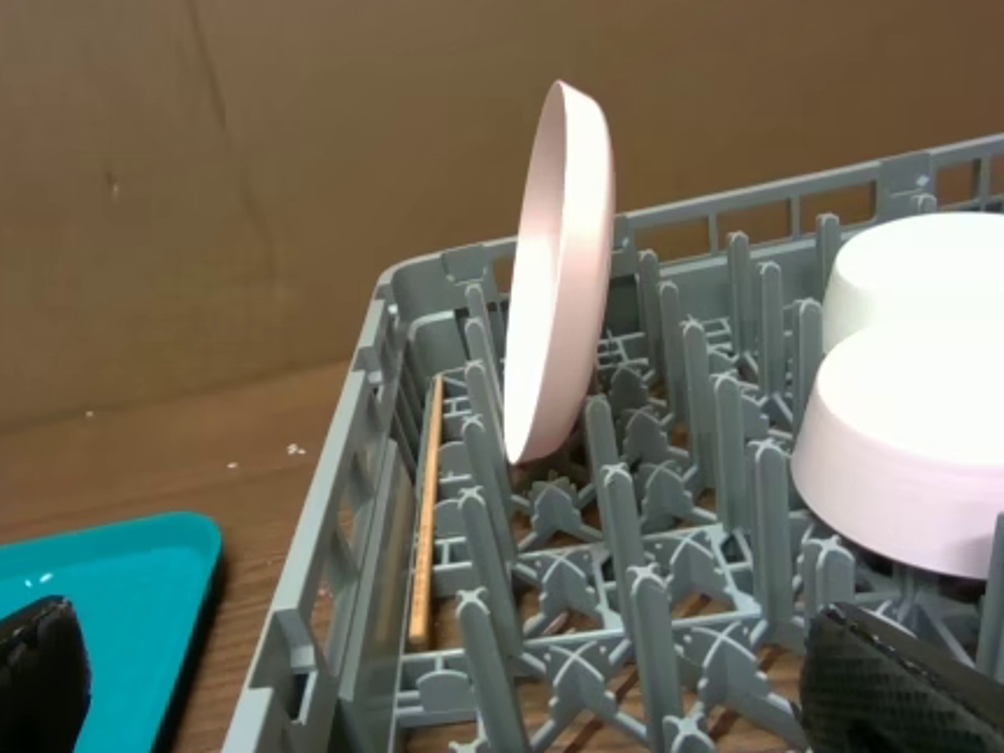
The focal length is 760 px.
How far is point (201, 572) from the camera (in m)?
0.418
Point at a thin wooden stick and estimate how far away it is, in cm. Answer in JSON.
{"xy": [419, 633], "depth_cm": 31.5}
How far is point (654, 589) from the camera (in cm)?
21.6
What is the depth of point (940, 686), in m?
0.070
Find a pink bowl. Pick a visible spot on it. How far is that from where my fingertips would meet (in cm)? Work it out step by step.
Where the fingertips would meet: pixel (439, 640), depth: about 9.5 cm
Pink bowl: pixel (558, 282), depth: about 28.8 cm
Ahead = object depth - fingertip depth = 28.8 - 9.5 = 19.3 cm
Right of the fingertips: about 4.5 cm
Down from the fingertips: about -6.6 cm
Total distance = sqrt(ahead^2 + right^2 + down^2) = sqrt(19.3^2 + 4.5^2 + (-6.6)^2) = 20.9 cm
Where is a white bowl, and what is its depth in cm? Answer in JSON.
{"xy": [977, 421], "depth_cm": 24.0}
